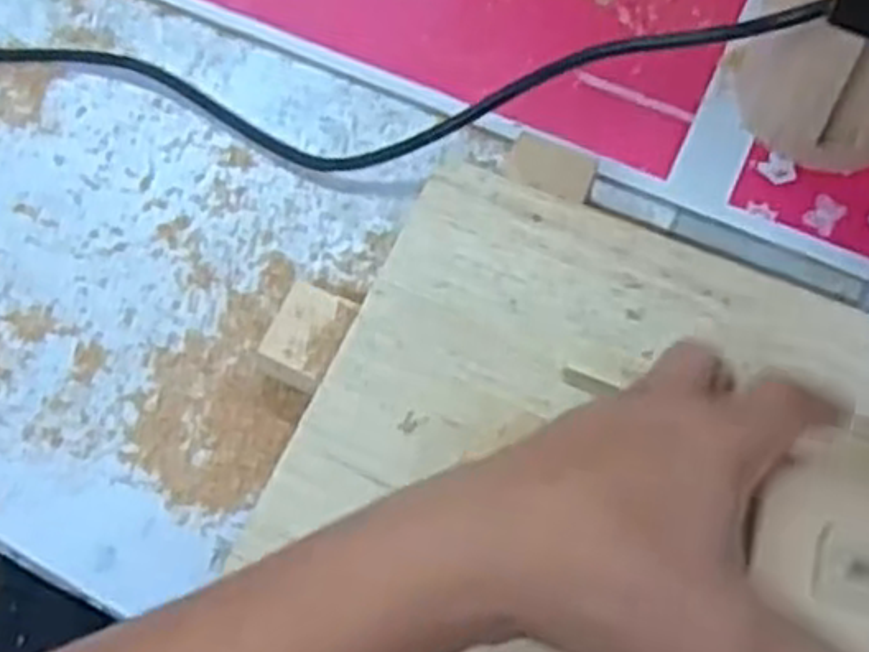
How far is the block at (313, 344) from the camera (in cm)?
48.1
